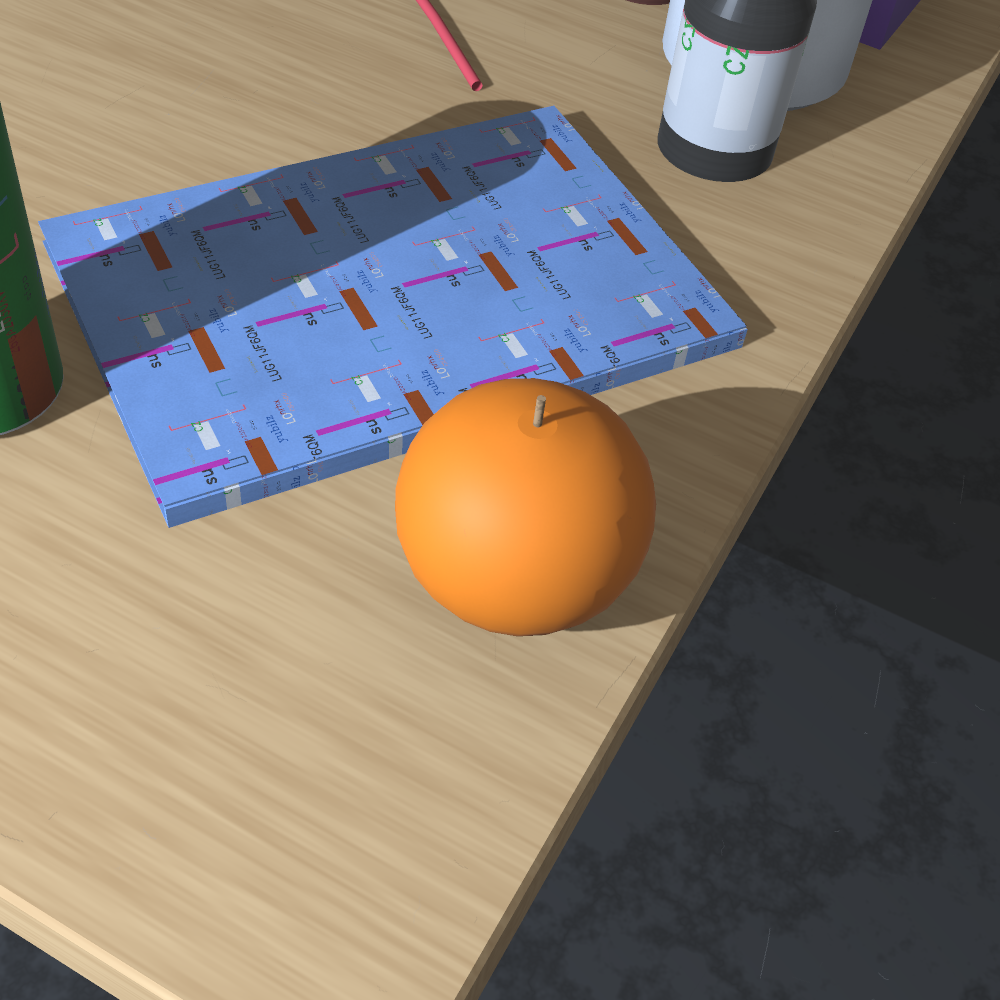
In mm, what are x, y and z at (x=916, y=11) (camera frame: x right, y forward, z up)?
(213, 677, 250)

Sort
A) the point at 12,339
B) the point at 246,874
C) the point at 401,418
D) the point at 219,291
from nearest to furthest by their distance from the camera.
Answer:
the point at 246,874 < the point at 12,339 < the point at 401,418 < the point at 219,291

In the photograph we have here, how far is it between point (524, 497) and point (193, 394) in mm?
147

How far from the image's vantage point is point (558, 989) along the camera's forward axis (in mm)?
1128

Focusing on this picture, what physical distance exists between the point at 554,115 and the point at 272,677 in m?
0.298

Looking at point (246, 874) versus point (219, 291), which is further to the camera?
point (219, 291)

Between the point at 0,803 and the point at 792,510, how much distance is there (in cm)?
123.4

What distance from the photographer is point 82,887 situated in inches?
13.63

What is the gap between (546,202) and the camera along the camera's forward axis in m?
0.533

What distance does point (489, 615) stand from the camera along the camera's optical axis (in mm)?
374

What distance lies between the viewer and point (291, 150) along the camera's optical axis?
558 millimetres

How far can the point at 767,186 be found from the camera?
0.570 metres

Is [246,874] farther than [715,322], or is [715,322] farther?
[715,322]

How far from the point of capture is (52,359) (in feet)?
1.449

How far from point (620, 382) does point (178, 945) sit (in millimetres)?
247

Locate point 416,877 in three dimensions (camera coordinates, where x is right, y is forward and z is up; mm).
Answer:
(-22, 356, -101)

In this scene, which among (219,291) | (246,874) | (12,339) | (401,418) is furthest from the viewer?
(219,291)

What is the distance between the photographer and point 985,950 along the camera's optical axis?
3.878 feet

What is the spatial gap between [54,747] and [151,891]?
0.053m

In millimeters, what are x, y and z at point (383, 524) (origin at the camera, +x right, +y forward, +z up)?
(-38, 433, -8)

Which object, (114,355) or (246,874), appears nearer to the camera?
(246,874)

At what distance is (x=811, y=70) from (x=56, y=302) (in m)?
0.338

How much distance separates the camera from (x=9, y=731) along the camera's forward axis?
374 mm
